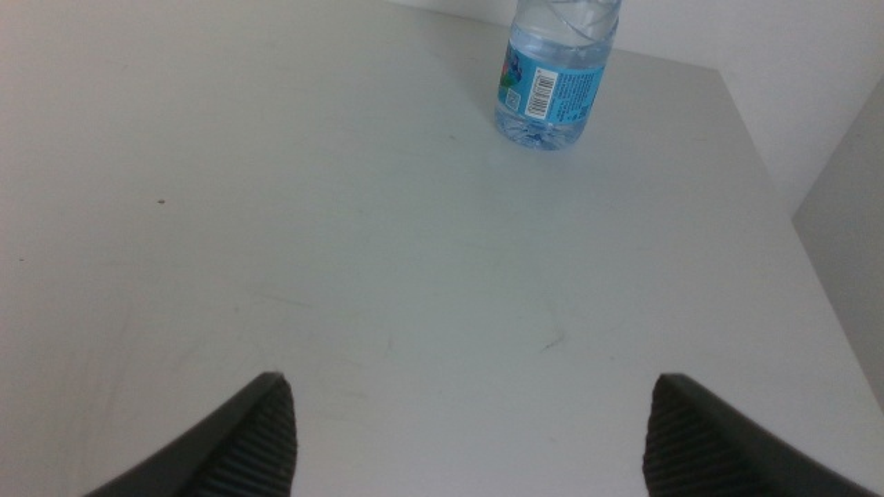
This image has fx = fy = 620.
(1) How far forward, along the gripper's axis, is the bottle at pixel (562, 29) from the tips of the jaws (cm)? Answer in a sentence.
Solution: The forward offset of the bottle at pixel (562, 29) from the gripper's fingertips along the gripper's pointing direction is 30 cm.
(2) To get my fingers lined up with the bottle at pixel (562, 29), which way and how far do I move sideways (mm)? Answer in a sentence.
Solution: The side offset from the fingertips to the bottle at pixel (562, 29) works out to 65 mm right.
